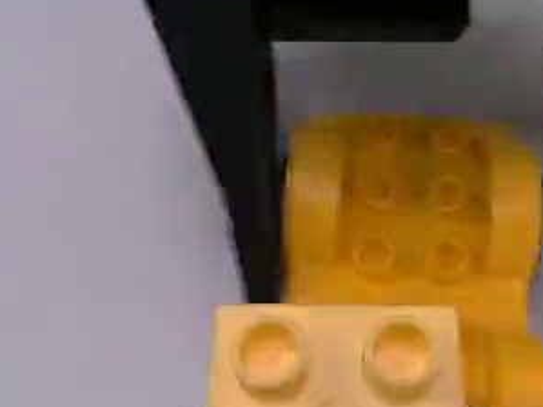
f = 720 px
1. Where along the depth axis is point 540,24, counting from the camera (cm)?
21.7 cm
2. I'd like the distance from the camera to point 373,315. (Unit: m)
0.094 m
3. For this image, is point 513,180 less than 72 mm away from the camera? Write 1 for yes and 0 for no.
0
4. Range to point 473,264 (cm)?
14.8 cm
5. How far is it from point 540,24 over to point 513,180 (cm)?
9.2 cm
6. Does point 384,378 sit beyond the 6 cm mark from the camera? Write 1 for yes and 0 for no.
1
